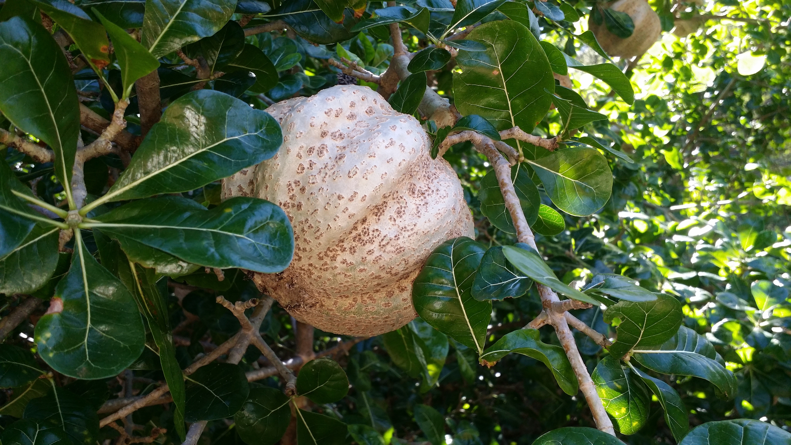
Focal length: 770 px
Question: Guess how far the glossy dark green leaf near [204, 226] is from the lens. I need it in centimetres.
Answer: Estimated at 23.7 centimetres.

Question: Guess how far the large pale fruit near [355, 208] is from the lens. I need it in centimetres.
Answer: Estimated at 27.5 centimetres.

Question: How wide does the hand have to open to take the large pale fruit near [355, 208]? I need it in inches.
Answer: Maybe 3.5 inches.

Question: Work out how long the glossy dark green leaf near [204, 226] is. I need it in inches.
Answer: Around 2.4 inches, longest side.

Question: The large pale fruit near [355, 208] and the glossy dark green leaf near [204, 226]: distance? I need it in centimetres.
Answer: The distance is about 5.9 centimetres.

